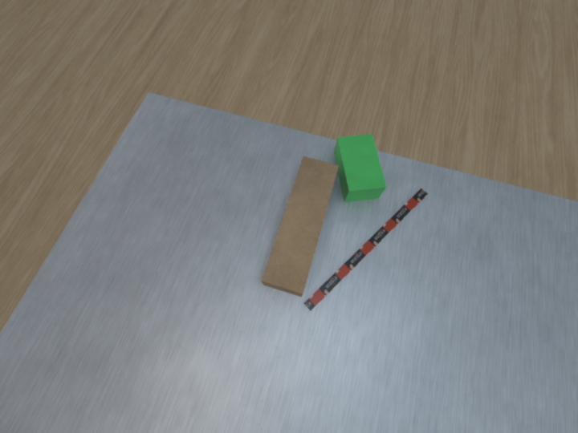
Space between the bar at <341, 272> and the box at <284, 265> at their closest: 0.8 cm
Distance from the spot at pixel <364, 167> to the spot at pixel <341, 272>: 16.4 cm
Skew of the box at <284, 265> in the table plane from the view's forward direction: 17 deg
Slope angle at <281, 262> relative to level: 0 deg
